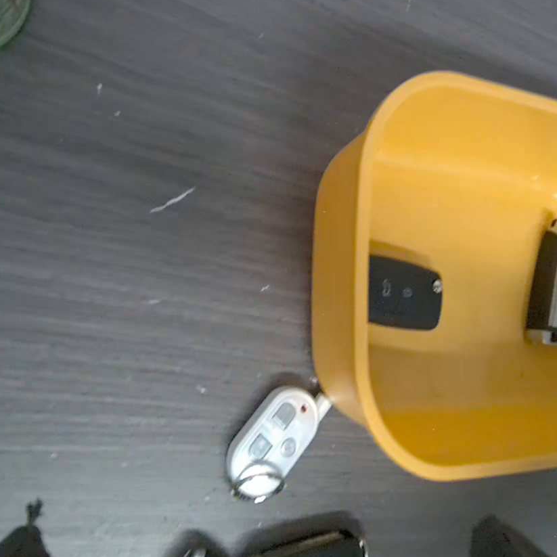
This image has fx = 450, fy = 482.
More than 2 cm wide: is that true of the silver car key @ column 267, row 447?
Yep
